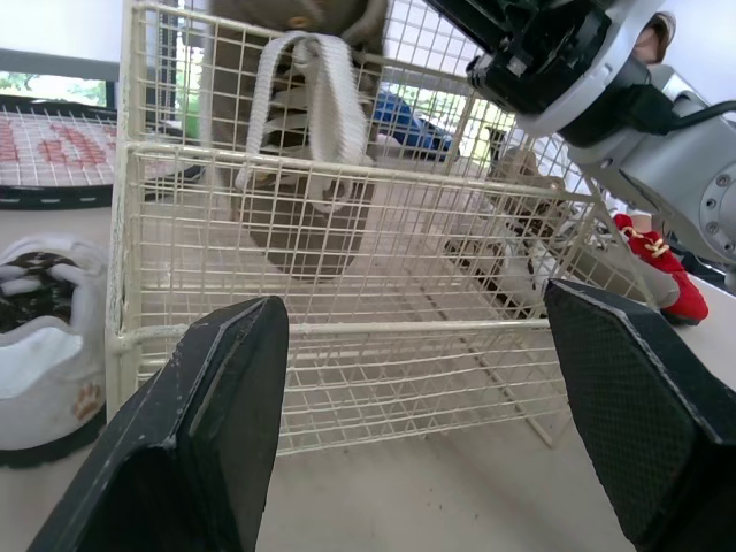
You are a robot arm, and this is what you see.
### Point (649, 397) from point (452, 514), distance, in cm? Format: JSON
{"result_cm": 18.3}

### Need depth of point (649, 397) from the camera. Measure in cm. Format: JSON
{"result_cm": 6.4}

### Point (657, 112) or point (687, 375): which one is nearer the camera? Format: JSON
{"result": "point (687, 375)"}

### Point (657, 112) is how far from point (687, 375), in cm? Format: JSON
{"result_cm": 17.6}

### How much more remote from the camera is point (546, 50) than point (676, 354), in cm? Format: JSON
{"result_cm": 12.1}

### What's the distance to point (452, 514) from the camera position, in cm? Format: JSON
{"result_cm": 21.7}

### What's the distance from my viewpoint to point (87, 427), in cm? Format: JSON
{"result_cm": 20.9}

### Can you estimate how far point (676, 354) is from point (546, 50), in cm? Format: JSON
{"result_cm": 16.1}

